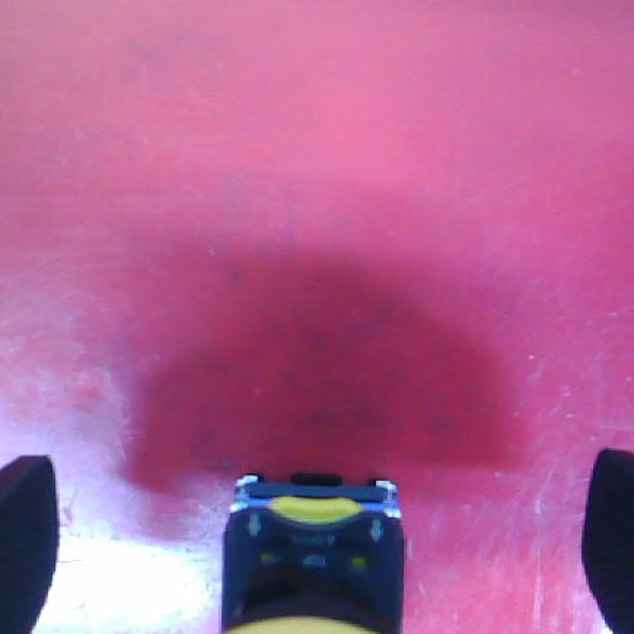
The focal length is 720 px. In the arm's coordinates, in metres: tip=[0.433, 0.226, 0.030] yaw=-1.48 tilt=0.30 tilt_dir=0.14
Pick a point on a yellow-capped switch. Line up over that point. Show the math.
Yellow-capped switch: at (312, 561)
Where the gripper would land: (323, 506)
Offset right in the picture ≈ -0.002 m
Offset up in the picture ≈ -0.006 m
Picture right, in the arm's axes = (cos(yaw), sin(yaw)) = (cos(-1.48), sin(-1.48)) = (0.091, -0.996)
Picture up, in the arm's axes = (-sin(yaw), cos(yaw)) = (0.996, 0.091)
Move = offset right × picture right + offset up × picture up = -0.002 × (0.091, -0.996) + (-0.006) × (0.996, 0.091) = (-0.006, 0.001) m
Goal = tip + move = (0.433, 0.226) + (-0.006, 0.001) = (0.427, 0.227) m
Length of the move = √((-0.006)² + 0.001²) = 0.006 m
Lined up before the move (within 0.02 m)? 0.006 < 0.02, so yes
